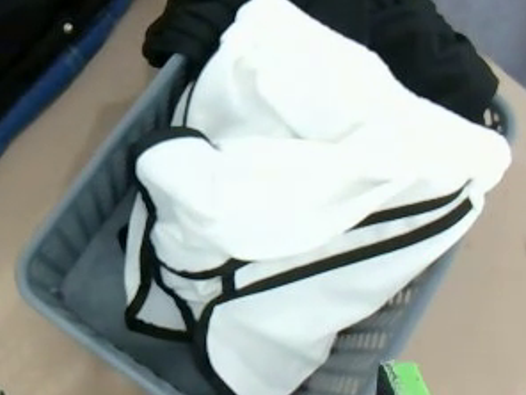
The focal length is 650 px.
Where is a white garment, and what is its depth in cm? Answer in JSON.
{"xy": [301, 166], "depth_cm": 38.2}
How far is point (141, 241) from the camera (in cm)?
46.5
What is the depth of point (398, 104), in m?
0.413
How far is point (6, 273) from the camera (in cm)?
48.1
